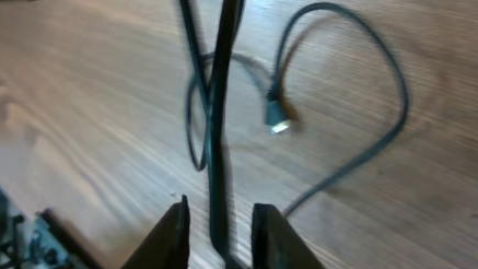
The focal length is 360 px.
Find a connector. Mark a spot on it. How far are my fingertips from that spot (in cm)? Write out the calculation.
Where the fingertips would meet: pixel (224, 221), depth ≈ 9.5 cm
Connector: pixel (278, 120), depth ≈ 32.6 cm
Ahead = object depth - fingertip depth = 32.6 - 9.5 = 23.1 cm
Right of the fingertips ≈ 4.9 cm
Down from the fingertips ≈ -0.8 cm
Distance = √(ahead² + right² + down²) = √(23.1² + 4.9² + (-0.8)²) = 23.6 cm
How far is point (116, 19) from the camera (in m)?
0.467
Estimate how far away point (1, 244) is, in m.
2.600
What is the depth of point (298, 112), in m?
0.316
